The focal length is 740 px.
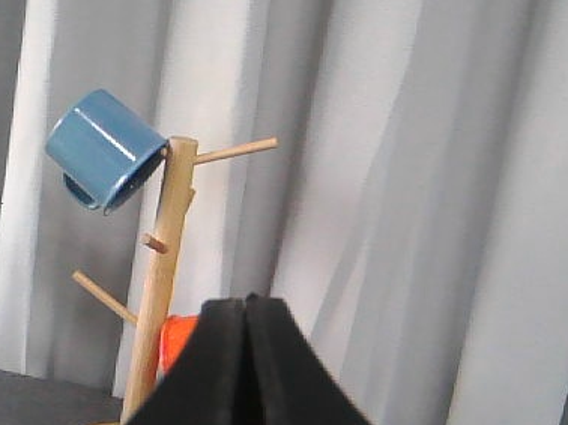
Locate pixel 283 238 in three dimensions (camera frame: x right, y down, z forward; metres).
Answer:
(-0.001, 0.024, 0.687)

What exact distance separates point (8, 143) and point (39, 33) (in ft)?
0.399

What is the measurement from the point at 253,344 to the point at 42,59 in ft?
1.954

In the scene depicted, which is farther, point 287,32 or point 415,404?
point 415,404

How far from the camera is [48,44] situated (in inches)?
24.74

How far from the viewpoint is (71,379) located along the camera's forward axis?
2.436 ft

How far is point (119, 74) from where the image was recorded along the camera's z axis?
2.206ft

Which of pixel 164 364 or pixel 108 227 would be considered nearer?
pixel 164 364

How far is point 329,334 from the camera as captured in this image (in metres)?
0.681

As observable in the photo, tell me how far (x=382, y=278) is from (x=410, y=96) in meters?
0.163

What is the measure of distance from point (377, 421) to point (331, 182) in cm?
23.8

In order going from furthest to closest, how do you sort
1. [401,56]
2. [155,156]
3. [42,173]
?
[42,173] > [401,56] > [155,156]

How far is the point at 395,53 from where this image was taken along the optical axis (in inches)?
23.68

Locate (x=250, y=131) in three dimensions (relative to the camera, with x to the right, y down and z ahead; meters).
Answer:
(-0.030, -0.071, 0.647)

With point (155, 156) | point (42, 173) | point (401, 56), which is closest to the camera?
point (155, 156)

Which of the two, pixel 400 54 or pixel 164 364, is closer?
pixel 164 364

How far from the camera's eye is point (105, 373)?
2.447ft

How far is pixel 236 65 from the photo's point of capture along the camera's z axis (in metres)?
0.622

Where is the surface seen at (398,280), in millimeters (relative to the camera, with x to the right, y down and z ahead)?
(102, 60, 669)

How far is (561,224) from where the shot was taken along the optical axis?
0.622 m

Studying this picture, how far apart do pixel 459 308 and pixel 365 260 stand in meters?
0.105

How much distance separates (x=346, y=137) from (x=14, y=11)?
0.326m

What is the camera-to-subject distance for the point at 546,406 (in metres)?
0.673
